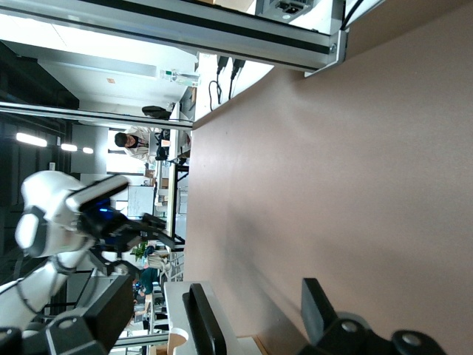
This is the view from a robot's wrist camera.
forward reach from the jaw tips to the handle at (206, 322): 14.6 cm
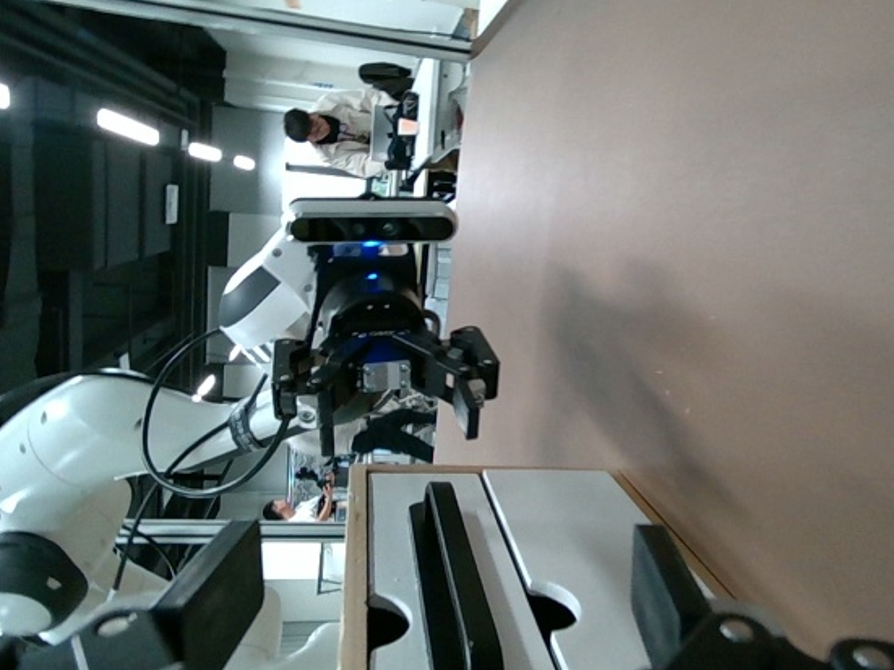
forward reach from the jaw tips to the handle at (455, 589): 8.8 cm
